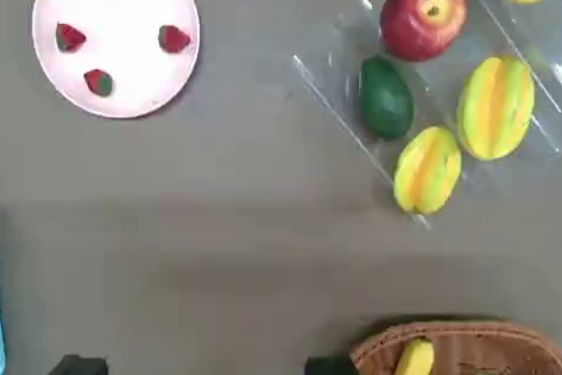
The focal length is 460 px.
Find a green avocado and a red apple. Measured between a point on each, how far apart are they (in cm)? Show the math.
Green avocado: at (385, 97), depth: about 51.0 cm
Red apple: at (423, 14), depth: about 41.8 cm
Difference in the image plane: about 5.2 cm
Depth difference = 51.0 - 41.8 = 9.2 cm
Distance = sqrt(difference in the image plane^2 + depth difference^2) = sqrt(5.2^2 + 9.2^2) = 10.6 cm
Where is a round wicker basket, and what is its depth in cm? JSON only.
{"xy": [544, 357], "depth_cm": 62.6}
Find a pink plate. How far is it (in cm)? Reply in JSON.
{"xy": [117, 30], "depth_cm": 55.9}
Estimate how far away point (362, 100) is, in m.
0.531
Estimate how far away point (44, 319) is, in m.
0.646
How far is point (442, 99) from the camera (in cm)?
59.1
